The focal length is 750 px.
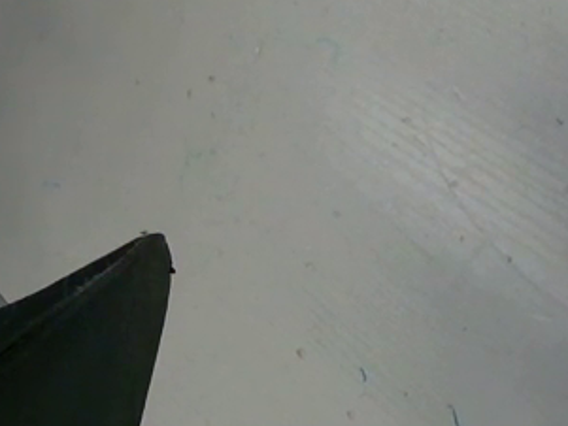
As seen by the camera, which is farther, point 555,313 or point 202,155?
point 202,155

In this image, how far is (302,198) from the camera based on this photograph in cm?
29.7

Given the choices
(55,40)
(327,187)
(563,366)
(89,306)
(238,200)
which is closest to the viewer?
(89,306)

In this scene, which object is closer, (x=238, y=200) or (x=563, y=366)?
(x=563, y=366)

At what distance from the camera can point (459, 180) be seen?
0.25 metres

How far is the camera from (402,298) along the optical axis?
26.9 centimetres

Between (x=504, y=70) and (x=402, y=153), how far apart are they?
48 mm

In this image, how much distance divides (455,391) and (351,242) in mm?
66

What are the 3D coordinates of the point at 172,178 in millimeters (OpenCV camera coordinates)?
(-50, -16, 348)

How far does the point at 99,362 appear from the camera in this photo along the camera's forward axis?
0.12 meters

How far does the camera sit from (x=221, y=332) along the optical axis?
13.10 inches

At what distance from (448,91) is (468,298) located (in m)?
0.07

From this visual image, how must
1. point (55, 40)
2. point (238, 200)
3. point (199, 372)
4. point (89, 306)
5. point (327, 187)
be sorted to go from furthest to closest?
point (55, 40)
point (199, 372)
point (238, 200)
point (327, 187)
point (89, 306)

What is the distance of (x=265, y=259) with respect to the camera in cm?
31.3

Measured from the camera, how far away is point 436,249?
0.846 ft

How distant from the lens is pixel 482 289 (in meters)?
0.25

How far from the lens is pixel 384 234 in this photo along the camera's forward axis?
272 millimetres

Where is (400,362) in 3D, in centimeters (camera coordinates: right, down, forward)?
(4.3, 5.4, 27.1)

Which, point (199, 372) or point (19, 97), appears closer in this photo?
point (199, 372)

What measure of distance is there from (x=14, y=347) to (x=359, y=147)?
19.6 centimetres

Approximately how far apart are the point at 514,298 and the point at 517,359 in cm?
2.0

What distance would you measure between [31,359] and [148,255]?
46 mm

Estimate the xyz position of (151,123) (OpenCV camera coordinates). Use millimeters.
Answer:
(-61, -42, 355)
